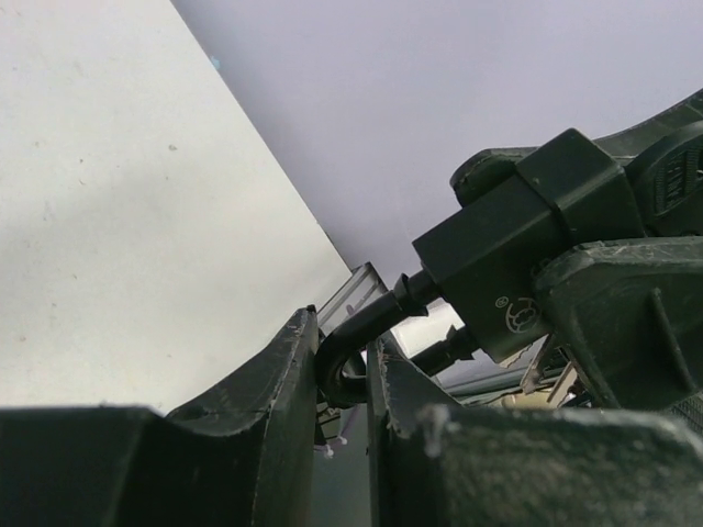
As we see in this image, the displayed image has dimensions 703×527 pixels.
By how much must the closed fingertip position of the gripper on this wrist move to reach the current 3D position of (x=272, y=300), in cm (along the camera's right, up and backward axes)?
(-11.3, -3.5, -55.4)

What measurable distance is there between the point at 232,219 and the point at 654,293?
2.113ft

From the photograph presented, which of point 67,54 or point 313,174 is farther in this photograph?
point 313,174

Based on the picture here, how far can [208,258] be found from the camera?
25.35 inches

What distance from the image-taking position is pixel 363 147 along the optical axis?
81.0cm

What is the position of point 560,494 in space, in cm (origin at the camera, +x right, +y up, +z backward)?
(1.3, -1.5, -3.0)

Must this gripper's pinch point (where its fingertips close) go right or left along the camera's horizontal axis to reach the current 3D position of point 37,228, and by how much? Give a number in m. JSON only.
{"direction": "left", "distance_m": 0.326}

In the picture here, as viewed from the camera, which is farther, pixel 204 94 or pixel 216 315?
pixel 204 94

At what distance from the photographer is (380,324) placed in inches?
4.98

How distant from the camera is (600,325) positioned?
110 mm

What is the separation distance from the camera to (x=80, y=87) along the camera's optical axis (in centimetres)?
59.7

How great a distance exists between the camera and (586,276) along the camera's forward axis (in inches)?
3.78

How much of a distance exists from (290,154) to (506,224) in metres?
0.792

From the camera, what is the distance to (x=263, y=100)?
84.2 centimetres

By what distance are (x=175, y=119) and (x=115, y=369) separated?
1.215 feet

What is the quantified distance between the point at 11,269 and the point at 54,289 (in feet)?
0.136

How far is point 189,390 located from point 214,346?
0.065 meters

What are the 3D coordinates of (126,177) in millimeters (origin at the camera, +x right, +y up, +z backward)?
(-280, 107, -598)

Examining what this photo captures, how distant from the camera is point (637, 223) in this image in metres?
0.111

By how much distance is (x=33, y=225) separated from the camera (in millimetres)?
497

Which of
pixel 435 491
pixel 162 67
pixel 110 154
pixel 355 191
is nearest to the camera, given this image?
pixel 435 491

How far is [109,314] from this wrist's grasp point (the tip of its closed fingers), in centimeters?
45.7

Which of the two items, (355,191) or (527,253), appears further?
(355,191)

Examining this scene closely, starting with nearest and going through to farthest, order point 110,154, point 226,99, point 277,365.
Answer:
point 277,365, point 110,154, point 226,99

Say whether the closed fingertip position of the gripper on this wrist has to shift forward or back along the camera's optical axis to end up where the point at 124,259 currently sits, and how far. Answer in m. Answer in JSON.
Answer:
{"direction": "forward", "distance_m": 0.407}

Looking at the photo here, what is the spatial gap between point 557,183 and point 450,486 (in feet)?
0.306

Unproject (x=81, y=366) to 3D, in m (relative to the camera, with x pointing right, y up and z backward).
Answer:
(-0.273, -0.104, -0.482)
